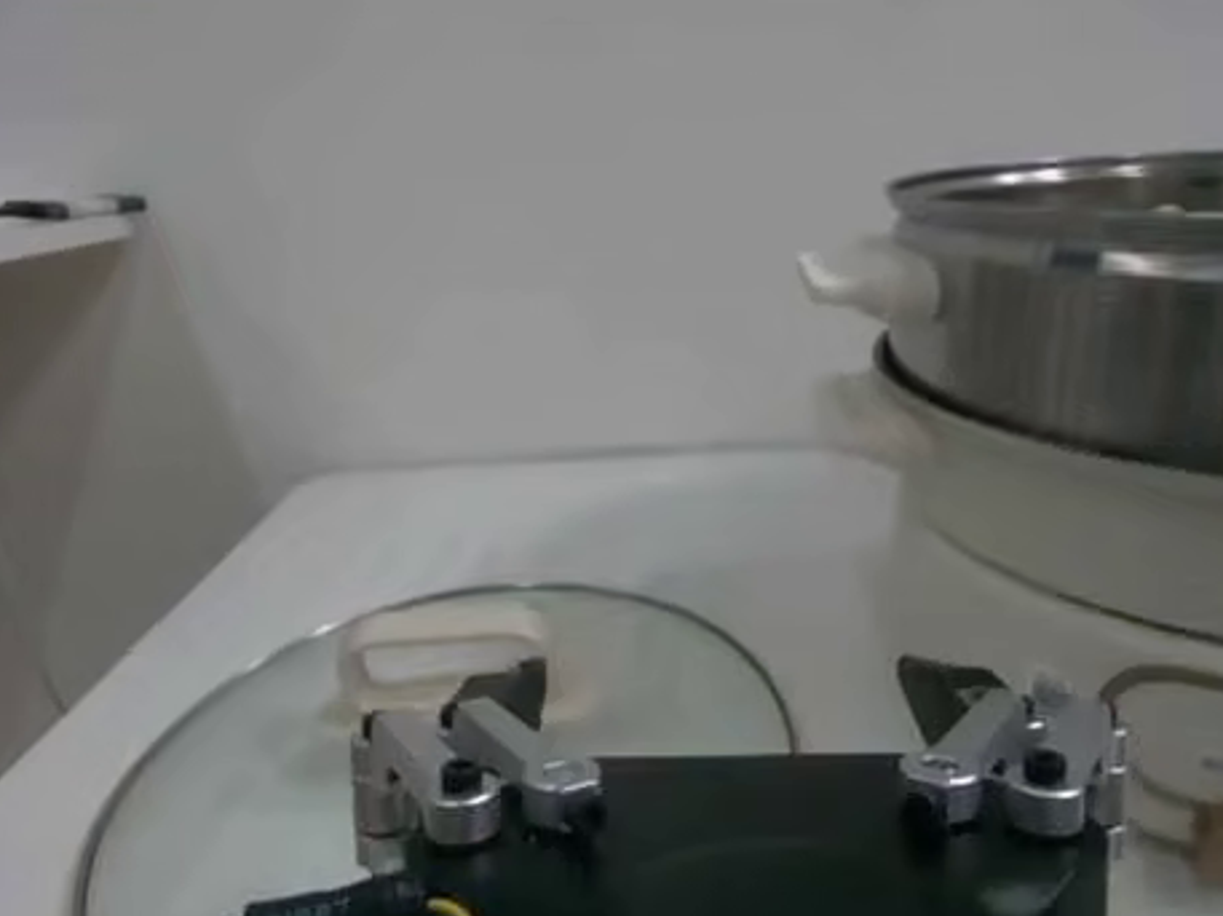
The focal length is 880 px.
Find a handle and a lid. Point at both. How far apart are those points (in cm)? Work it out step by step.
Handle: at (865, 274), depth ≈ 32.4 cm
Lid: at (223, 826), depth ≈ 34.6 cm
Offset across the image ≈ 32.8 cm
Depth offset = 34.6 − 32.4 = 2.2 cm
Straight-line distance = √(offset across the image² + depth offset²) = √(32.8² + 2.2²) = 32.9 cm
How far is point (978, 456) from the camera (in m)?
0.310
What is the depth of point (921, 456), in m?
0.338
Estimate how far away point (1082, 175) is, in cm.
45.0
